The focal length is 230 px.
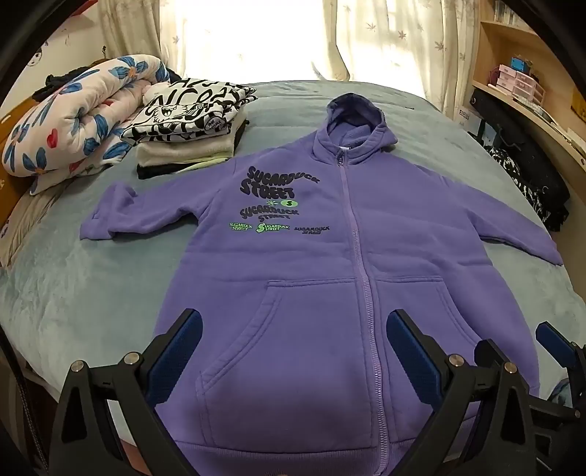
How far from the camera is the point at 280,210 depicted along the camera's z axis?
1.179 feet

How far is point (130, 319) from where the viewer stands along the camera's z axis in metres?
0.236

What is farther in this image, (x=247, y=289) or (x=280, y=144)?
(x=280, y=144)

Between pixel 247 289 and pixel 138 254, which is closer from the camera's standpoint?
pixel 247 289

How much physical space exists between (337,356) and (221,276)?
16.7 centimetres

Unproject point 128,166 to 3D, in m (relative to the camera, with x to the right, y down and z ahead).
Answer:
(-0.507, -0.257, 0.534)

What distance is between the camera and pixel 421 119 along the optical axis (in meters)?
0.674

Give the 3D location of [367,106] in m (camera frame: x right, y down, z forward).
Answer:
(0.204, -0.386, 0.498)

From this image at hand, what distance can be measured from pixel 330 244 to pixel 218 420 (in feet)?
0.833

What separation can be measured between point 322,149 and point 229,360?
444 millimetres

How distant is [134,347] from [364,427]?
0.271 m

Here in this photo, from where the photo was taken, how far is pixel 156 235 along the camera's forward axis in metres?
0.336

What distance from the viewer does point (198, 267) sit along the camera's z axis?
281 mm

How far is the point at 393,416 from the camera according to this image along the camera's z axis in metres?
0.148

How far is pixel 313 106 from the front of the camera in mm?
679

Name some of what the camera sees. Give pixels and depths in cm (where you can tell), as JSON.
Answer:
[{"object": "bed", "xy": [92, 293]}, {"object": "hoodie", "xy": [330, 256], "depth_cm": 29.3}, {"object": "window curtains", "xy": [385, 40]}]

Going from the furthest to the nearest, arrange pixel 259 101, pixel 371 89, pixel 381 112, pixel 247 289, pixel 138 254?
pixel 371 89 > pixel 259 101 > pixel 381 112 > pixel 138 254 > pixel 247 289

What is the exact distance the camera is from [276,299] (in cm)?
25.0
